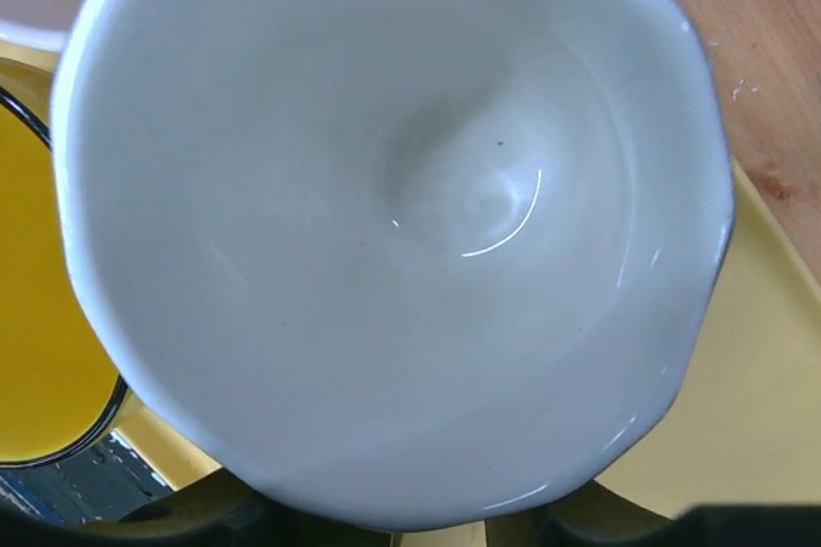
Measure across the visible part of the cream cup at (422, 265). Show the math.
True span ≈ 9.3 cm
Endpoints: (67, 265), (718, 265)
Span in the image = 718 − 67 = 651 px
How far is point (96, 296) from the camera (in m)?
0.079
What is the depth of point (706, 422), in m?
0.183
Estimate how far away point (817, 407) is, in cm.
17.5
